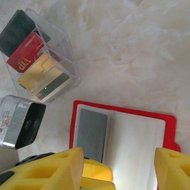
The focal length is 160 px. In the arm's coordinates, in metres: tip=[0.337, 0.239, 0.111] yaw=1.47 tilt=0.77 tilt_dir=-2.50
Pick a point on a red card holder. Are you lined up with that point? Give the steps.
Red card holder: pixel (124, 148)
Going straight down, the gripper lands at: (166, 134)
Gap right in the image ≈ -0.051 m
Gap up in the image ≈ -0.021 m
Image right, in the arm's axes = (cos(yaw), sin(yaw)) = (cos(1.47), sin(1.47)) = (0.101, 0.995)
Image up, in the arm's axes = (-sin(yaw), cos(yaw)) = (-0.995, 0.101)
Move = gap right · image right + gap up · image up = -0.051 · (0.101, 0.995) + (-0.021) · (-0.995, 0.101) = (0.016, -0.053) m
Goal = tip + move = (0.337, 0.239) + (0.016, -0.053) = (0.353, 0.186) m
Distance to move = √(0.016² + (-0.053)²) = 0.055 m
Lined up (within 0.02 m)? 0.055 ≥ 0.02, so no
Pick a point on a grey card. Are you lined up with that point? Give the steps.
Grey card: pixel (92, 135)
Going straight down, the gripper lands at: (166, 134)
Gap right in the image ≈ -0.101 m
Gap up in the image ≈ -0.007 m
Image right, in the arm's axes = (cos(yaw), sin(yaw)) = (cos(1.47), sin(1.47)) = (0.101, 0.995)
Image up, in the arm's axes = (-sin(yaw), cos(yaw)) = (-0.995, 0.101)
Move = gap right · image right + gap up · image up = -0.101 · (0.101, 0.995) + (-0.007) · (-0.995, 0.101) = (-0.003, -0.101) m
Goal = tip + move = (0.337, 0.239) + (-0.003, -0.101) = (0.334, 0.138) m
Distance to move = √((-0.003)² + (-0.101)²) = 0.101 m
Lined up (within 0.02 m)? 0.101 ≥ 0.02, so no
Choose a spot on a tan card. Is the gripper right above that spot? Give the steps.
Tan card: pixel (37, 71)
Going straight down, the gripper lands at: (166, 134)
Gap right in the image ≈ -0.187 m
Gap up in the image ≈ 0.089 m
Image right, in the arm's axes = (cos(yaw), sin(yaw)) = (cos(1.47), sin(1.47)) = (0.101, 0.995)
Image up, in the arm's axes = (-sin(yaw), cos(yaw)) = (-0.995, 0.101)
Move = gap right · image right + gap up · image up = -0.187 · (0.101, 0.995) + 0.089 · (-0.995, 0.101) = (-0.107, -0.177) m
Goal = tip + move = (0.337, 0.239) + (-0.107, -0.177) = (0.230, 0.062) m
Distance to move = √((-0.107)² + (-0.177)²) = 0.207 m
Lined up (within 0.02 m)? 0.207 ≥ 0.02, so no
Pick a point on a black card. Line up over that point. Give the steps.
Black card: pixel (16, 32)
Going straight down, the gripper lands at: (166, 134)
Gap right in the image ≈ -0.208 m
Gap up in the image ≈ 0.150 m
Image right, in the arm's axes = (cos(yaw), sin(yaw)) = (cos(1.47), sin(1.47)) = (0.101, 0.995)
Image up, in the arm's axes = (-sin(yaw), cos(yaw)) = (-0.995, 0.101)
Move = gap right · image right + gap up · image up = -0.208 · (0.101, 0.995) + 0.150 · (-0.995, 0.101) = (-0.170, -0.192) m
Goal = tip + move = (0.337, 0.239) + (-0.170, -0.192) = (0.167, 0.047) m
Distance to move = √((-0.170)² + (-0.192)²) = 0.256 m
Lined up to begin with (within 0.02 m)? 0.256 ≥ 0.02, so no
